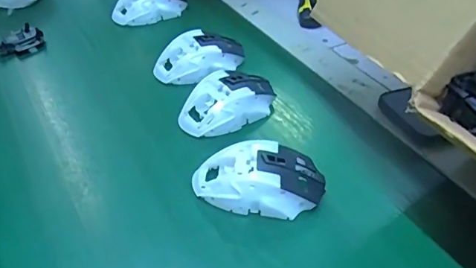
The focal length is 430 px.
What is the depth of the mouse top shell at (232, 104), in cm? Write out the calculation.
Endpoints: (178, 124), (268, 81)
True size ≈ 10.9 cm
Size in the image = √((268 − 178)² + (124 − 81)²) = 100 px
Distance = focal length × true size ÷ size in the image = 430 × 10.9 ÷ 100 = 46.9 cm
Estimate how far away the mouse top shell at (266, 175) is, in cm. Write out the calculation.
Endpoints: (192, 174), (325, 190)
True size ≈ 12.1 cm
Size in the image = √((325 − 192)² + (190 − 174)²) = 134 px
Distance = focal length × true size ÷ size in the image = 430 × 12.1 ÷ 134 = 38.8 cm
